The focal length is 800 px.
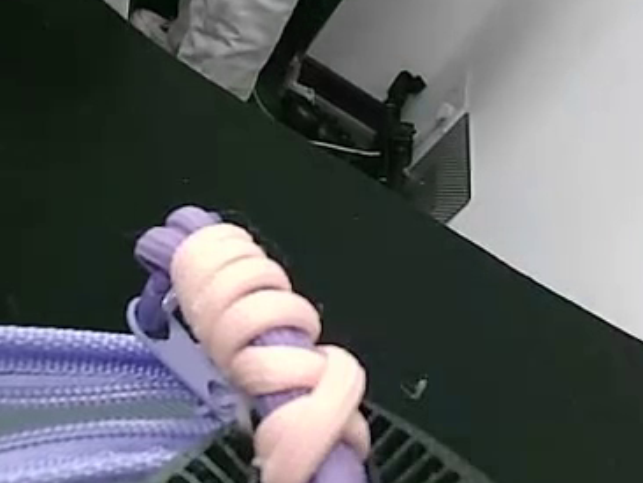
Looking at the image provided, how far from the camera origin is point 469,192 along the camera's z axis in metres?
1.422

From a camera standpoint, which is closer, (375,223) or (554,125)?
(375,223)

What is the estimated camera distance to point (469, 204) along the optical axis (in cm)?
141.0

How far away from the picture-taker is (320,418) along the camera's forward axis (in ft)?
0.357

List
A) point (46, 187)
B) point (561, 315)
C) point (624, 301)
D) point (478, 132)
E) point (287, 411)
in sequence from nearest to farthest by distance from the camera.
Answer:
1. point (287, 411)
2. point (46, 187)
3. point (561, 315)
4. point (624, 301)
5. point (478, 132)

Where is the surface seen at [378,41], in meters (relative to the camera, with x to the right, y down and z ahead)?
(0.137, -0.476, 1.913)

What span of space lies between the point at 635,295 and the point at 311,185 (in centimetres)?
53.8

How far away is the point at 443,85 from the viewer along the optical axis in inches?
69.97

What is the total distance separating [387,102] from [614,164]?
0.915m

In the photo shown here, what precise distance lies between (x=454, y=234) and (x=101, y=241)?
0.279 metres

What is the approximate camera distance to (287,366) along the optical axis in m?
0.113

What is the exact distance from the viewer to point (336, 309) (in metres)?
0.493

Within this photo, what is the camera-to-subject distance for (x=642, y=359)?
0.640 m

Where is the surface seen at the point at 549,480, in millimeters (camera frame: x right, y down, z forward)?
(146, 153, 497)

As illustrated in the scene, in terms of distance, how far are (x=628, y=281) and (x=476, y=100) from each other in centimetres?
70.9

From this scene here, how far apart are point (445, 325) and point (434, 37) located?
1409mm

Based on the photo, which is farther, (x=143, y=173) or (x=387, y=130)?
(x=387, y=130)

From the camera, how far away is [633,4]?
120.6 centimetres

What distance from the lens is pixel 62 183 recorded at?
0.446 meters

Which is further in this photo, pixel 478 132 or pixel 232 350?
pixel 478 132

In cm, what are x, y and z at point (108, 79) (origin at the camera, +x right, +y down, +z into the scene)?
(-13.3, -10.1, 51.5)

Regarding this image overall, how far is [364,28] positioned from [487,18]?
1.063 ft

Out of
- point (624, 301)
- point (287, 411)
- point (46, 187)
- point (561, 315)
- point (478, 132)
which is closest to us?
point (287, 411)
